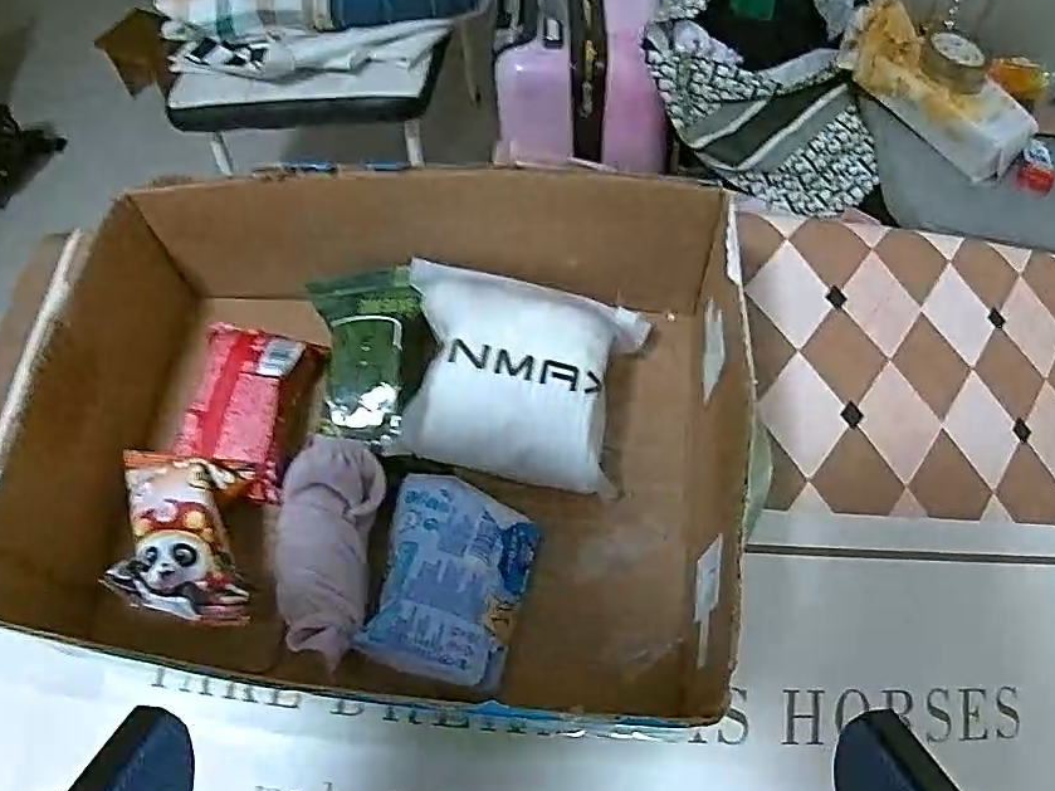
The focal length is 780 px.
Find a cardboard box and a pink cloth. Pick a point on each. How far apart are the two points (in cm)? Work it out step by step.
Cardboard box: at (631, 611), depth ≈ 36.2 cm
Pink cloth: at (331, 492), depth ≈ 35.5 cm
Offset in the image plane ≈ 15.2 cm
Depth offset = 36.2 − 35.5 = 0.7 cm
Total distance = √(offset in the image plane² + depth offset²) = √(15.2² + 0.7²) = 15.2 cm
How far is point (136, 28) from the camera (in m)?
1.48
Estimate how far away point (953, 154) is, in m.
0.80
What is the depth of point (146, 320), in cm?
40.6
